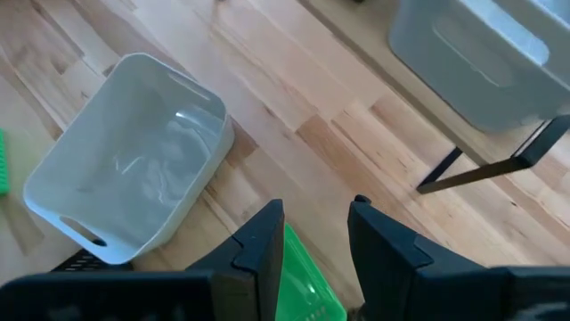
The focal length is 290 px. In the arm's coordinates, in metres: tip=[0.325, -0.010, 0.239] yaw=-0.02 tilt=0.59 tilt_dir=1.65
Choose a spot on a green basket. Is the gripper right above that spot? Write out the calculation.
Green basket: pixel (307, 290)
Where the gripper would land: (312, 222)
Offset right in the image ≈ -0.007 m
Offset up in the image ≈ -0.076 m
Image right, in the arm's axes = (cos(yaw), sin(yaw)) = (cos(-0.02), sin(-0.02)) = (1.000, -0.020)
Image up, in the arm's axes = (-sin(yaw), cos(yaw)) = (0.020, 1.000)
Move = offset right * image right + offset up * image up = -0.007 * (1.000, -0.020) + (-0.076) * (0.020, 1.000) = (-0.009, -0.076) m
New position = tip + move = (0.325, -0.010) + (-0.009, -0.076) = (0.316, -0.086) m
Distance to move = sqrt((-0.009)^2 + (-0.076)^2) = 0.077 m
Lined up (within 0.02 m)? 0.077 >= 0.02, so no
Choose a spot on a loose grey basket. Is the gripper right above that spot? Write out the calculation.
Loose grey basket: pixel (134, 188)
Where the gripper would land: (312, 222)
Offset right in the image ≈ -0.223 m
Offset up in the image ≈ 0.042 m
Image right, in the arm's axes = (cos(yaw), sin(yaw)) = (cos(-0.02), sin(-0.02)) = (1.000, -0.020)
Image up, in the arm's axes = (-sin(yaw), cos(yaw)) = (0.020, 1.000)
Move = offset right * image right + offset up * image up = -0.223 * (1.000, -0.020) + 0.042 * (0.020, 1.000) = (-0.222, 0.046) m
New position = tip + move = (0.325, -0.010) + (-0.222, 0.046) = (0.103, 0.036) m
Distance to move = sqrt((-0.222)^2 + 0.046^2) = 0.227 m
Lined up (within 0.02 m)? 0.227 >= 0.02, so no
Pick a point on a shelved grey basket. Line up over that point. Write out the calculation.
Shelved grey basket: pixel (481, 40)
Where the gripper would land: (312, 222)
Offset right in the image ≈ 0.092 m
Offset up in the image ≈ 0.094 m
Image right, in the arm's axes = (cos(yaw), sin(yaw)) = (cos(-0.02), sin(-0.02)) = (1.000, -0.020)
Image up, in the arm's axes = (-sin(yaw), cos(yaw)) = (0.020, 1.000)
Move = offset right * image right + offset up * image up = 0.092 * (1.000, -0.020) + 0.094 * (0.020, 1.000) = (0.094, 0.092) m
New position = tip + move = (0.325, -0.010) + (0.094, 0.092) = (0.419, 0.082) m
Distance to move = sqrt(0.094^2 + 0.092^2) = 0.132 m
Lined up already (within 0.02 m)? 0.132 >= 0.02, so no
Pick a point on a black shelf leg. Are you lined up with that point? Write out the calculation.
Black shelf leg: pixel (488, 168)
Where the gripper would land: (312, 222)
Offset right in the image ≈ 0.131 m
Offset up in the image ≈ 0.037 m
Image right, in the arm's axes = (cos(yaw), sin(yaw)) = (cos(-0.02), sin(-0.02)) = (1.000, -0.020)
Image up, in the arm's axes = (-sin(yaw), cos(yaw)) = (0.020, 1.000)
Move = offset right * image right + offset up * image up = 0.131 * (1.000, -0.020) + 0.037 * (0.020, 1.000) = (0.132, 0.034) m
New position = tip + move = (0.325, -0.010) + (0.132, 0.034) = (0.457, 0.024) m
Distance to move = sqrt(0.132^2 + 0.034^2) = 0.136 m
Lined up (within 0.02 m)? 0.136 >= 0.02, so no
